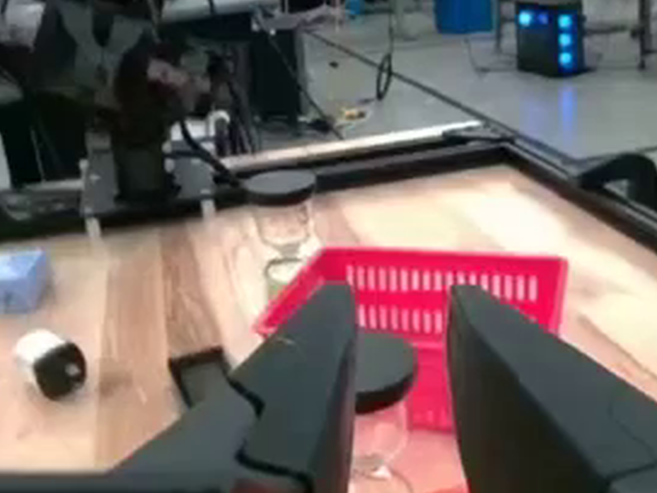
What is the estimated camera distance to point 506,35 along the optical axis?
5.255 m

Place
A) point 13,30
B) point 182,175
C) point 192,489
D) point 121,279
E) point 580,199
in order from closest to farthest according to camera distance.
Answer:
1. point 192,489
2. point 13,30
3. point 121,279
4. point 580,199
5. point 182,175

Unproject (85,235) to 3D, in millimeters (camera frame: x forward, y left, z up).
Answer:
(727, 225, 11)

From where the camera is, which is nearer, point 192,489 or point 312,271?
point 192,489

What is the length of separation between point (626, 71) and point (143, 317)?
475.6 cm

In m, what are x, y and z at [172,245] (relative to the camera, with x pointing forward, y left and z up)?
(0.689, 0.136, 0.002)

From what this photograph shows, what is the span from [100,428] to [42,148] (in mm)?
828

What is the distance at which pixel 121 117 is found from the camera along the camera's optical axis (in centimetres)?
71.4

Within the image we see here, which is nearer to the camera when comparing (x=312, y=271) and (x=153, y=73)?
(x=312, y=271)

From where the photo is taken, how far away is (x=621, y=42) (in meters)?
5.244

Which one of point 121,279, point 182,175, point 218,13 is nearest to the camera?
point 121,279

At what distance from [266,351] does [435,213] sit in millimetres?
629

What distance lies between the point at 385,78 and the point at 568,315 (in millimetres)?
4017

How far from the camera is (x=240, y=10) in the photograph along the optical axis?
1255 mm

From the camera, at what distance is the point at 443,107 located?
13.352 ft

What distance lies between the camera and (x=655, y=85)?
437.3cm

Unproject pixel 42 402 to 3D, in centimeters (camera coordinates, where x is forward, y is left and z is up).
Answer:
(47.2, 17.0, -9.1)

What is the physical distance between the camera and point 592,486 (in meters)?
0.062

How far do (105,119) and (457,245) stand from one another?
13.36 inches

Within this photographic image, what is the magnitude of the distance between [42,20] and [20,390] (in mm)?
232

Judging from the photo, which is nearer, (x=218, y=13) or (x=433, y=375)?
(x=433, y=375)

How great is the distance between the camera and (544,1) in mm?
4577

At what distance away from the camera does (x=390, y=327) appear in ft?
1.644
